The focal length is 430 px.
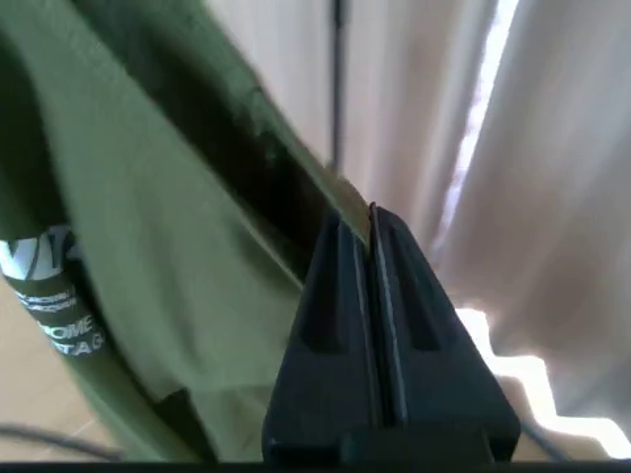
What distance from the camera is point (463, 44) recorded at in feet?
2.086

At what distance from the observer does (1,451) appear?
0.968m

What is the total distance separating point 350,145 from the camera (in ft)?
3.469

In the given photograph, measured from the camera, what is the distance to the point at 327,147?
1.084m

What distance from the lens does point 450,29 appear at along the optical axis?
63.1 cm

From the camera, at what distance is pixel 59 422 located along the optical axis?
1.004 m

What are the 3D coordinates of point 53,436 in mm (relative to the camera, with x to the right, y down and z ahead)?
(-602, 461, 988)

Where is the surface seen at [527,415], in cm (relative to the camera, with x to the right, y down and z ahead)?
(46.2, 39.0, 89.7)

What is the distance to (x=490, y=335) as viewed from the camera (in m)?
1.002

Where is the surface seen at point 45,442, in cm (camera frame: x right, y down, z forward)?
(-60.3, 46.0, 96.0)

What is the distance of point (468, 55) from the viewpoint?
64.5 cm

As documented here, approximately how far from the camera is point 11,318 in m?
1.183
